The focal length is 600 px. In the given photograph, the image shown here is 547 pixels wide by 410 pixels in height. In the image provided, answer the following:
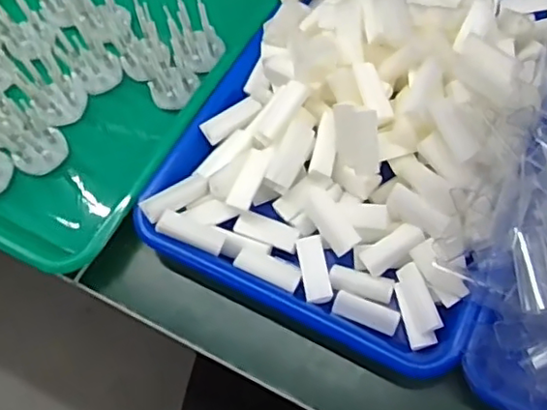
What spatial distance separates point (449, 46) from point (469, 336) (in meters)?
0.208

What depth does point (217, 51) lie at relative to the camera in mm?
505

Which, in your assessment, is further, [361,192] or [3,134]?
[3,134]

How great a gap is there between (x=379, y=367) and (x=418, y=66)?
21.0 centimetres

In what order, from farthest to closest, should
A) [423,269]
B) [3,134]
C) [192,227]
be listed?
[3,134]
[192,227]
[423,269]

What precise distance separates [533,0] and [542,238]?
0.219 meters

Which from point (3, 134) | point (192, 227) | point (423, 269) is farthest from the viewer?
point (3, 134)

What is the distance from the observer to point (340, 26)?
17.26 inches

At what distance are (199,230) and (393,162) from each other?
146 mm

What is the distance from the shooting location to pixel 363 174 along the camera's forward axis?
0.430 m

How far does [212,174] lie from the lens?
443 mm

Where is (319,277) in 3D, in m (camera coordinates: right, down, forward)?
(0.033, 0.049, 0.418)

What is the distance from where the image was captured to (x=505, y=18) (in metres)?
0.456

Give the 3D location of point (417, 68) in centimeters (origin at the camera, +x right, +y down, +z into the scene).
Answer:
(10.3, -9.8, 41.6)

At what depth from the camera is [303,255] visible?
42.3 cm

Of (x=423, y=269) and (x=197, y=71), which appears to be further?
(x=197, y=71)

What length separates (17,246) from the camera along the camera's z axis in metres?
0.449

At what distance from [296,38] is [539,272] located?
24.4cm

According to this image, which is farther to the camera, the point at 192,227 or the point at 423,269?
the point at 192,227

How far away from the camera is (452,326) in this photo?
39.2 centimetres

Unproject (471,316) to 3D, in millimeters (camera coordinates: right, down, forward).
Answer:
(131, 73, 384)

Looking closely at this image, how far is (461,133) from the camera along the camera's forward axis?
399 mm
